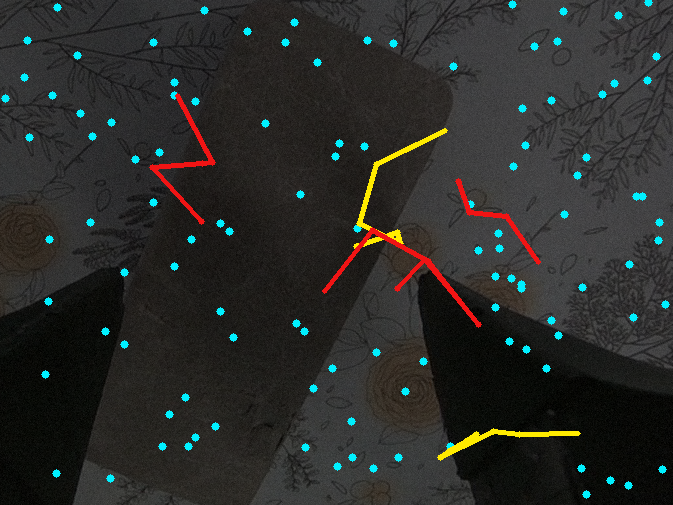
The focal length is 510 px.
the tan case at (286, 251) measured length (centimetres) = 15.7
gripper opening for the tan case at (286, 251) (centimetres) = 6.5
